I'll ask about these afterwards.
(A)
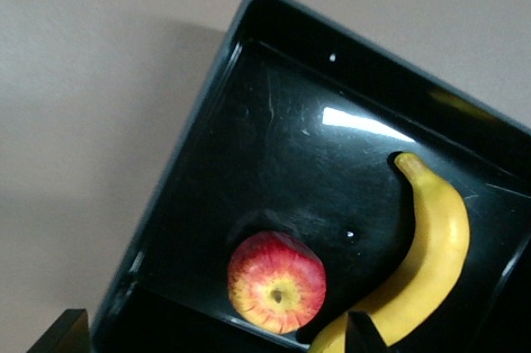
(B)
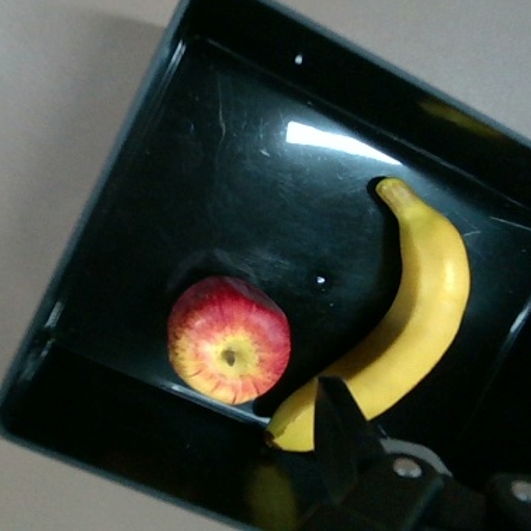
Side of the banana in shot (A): right.
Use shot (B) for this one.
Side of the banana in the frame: right.
